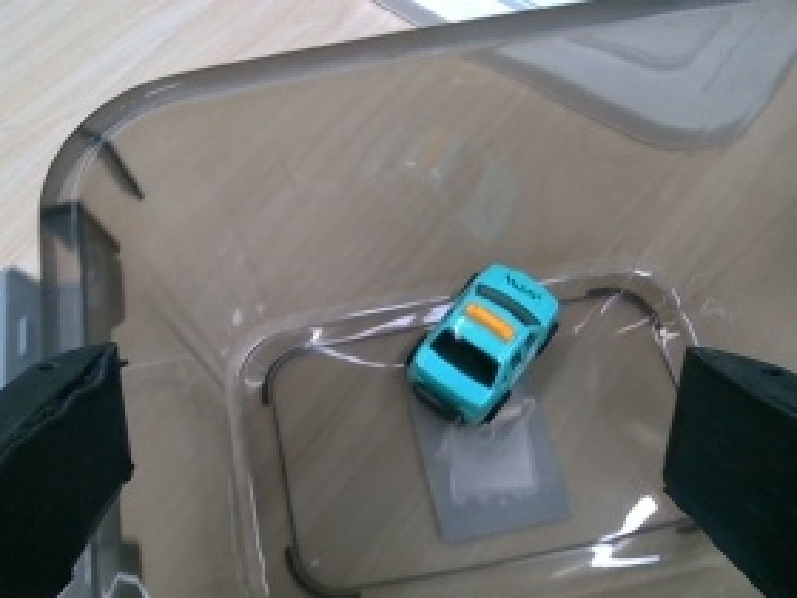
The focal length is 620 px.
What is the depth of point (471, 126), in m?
0.188
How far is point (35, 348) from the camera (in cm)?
15.7
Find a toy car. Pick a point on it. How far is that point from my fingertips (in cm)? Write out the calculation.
Where the fingertips would meet: at (397, 377), depth ≈ 11.2 cm
Toy car: at (479, 343), depth ≈ 23.4 cm
Ahead = object depth − fingertip depth = 23.4 − 11.2 = 12.2 cm
Right of the fingertips ≈ 4.3 cm
Down from the fingertips ≈ -0.6 cm
Straight-line distance = √(ahead² + right² + down²) = √(12.2² + 4.3² + (-0.6)²) = 12.9 cm
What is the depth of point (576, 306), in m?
0.270
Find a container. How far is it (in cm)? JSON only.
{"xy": [166, 269], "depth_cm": 19.8}
